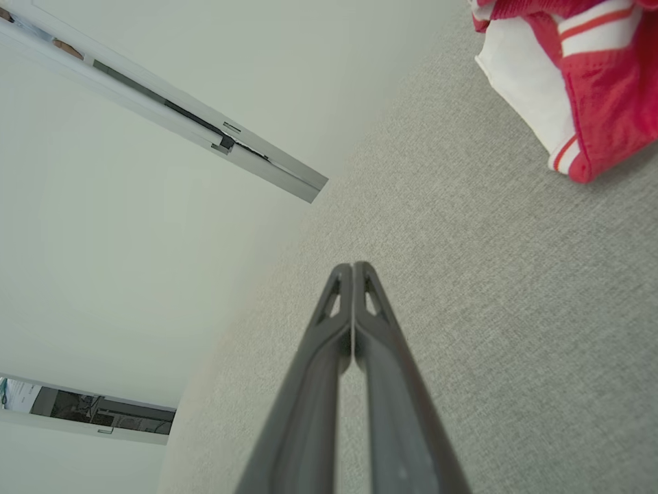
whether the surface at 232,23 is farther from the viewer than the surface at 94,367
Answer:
No
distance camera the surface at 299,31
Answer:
About 61 cm
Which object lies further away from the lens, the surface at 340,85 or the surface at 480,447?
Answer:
The surface at 340,85
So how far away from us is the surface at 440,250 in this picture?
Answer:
About 21 cm
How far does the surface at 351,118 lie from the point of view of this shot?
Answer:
About 71 cm
